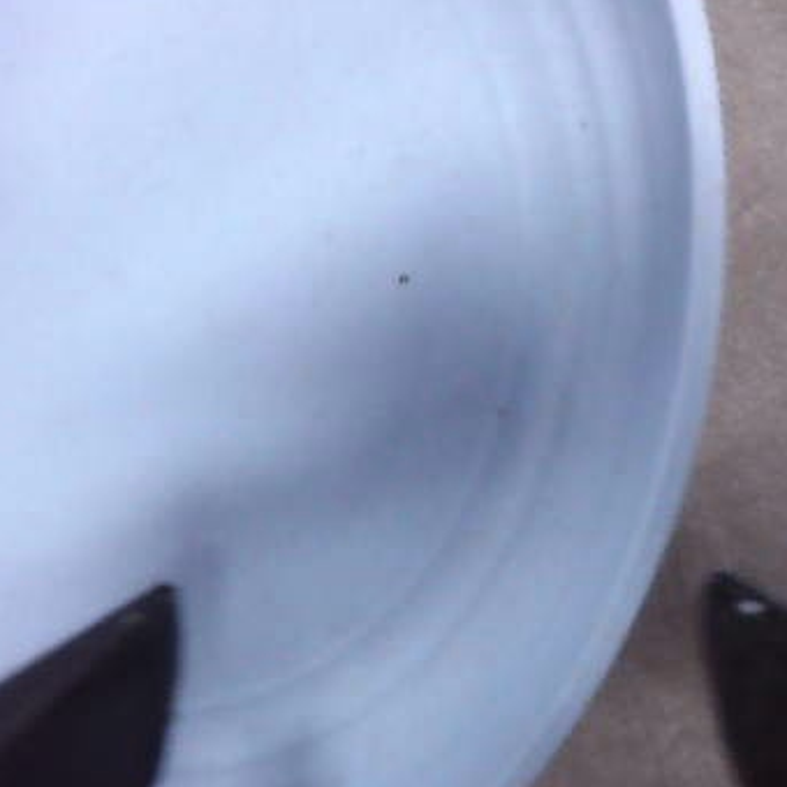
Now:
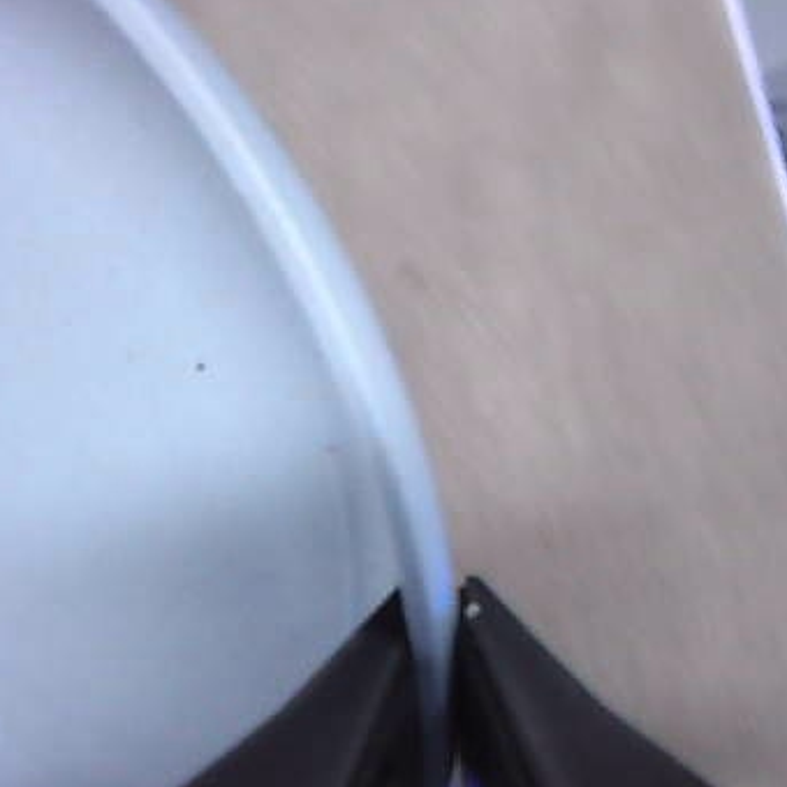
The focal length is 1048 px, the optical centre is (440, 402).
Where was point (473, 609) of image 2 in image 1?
on the gripper
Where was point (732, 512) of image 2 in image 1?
out of view
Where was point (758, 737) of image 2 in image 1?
out of view
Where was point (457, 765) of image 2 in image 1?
on the gripper
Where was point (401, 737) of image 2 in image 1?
on the gripper
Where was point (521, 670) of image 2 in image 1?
on the gripper
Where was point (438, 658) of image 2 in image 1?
on the gripper
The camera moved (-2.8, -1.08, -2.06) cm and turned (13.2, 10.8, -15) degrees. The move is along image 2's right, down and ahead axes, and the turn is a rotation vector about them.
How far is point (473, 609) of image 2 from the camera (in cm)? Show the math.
Same point in image 1: it moves with the camera, so can't triangulate
Depth by eye ≈ 11.8 cm
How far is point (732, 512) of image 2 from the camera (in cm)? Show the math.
Same point in image 1: out of view, so can't triangulate
Depth by eye ≈ 30.7 cm
